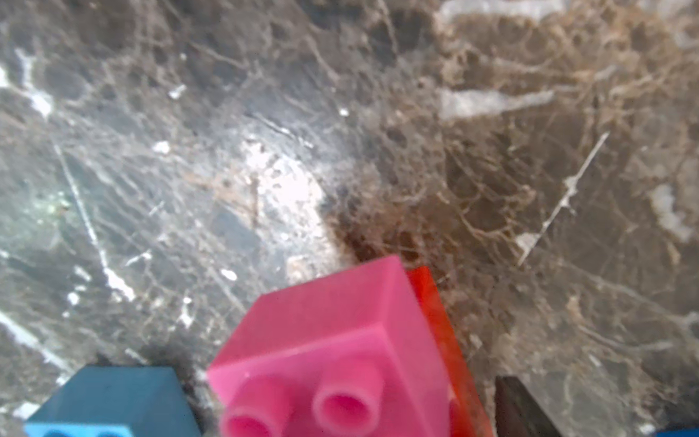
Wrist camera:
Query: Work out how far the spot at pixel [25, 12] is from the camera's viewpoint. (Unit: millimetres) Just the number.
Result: 85
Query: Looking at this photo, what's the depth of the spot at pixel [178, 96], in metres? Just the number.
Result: 0.085
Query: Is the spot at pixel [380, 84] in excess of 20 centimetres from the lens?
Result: no
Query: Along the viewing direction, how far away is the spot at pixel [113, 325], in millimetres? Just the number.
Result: 122
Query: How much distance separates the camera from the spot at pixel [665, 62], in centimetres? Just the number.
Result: 5.9
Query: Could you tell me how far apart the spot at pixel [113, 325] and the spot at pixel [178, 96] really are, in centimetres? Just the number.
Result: 7.4
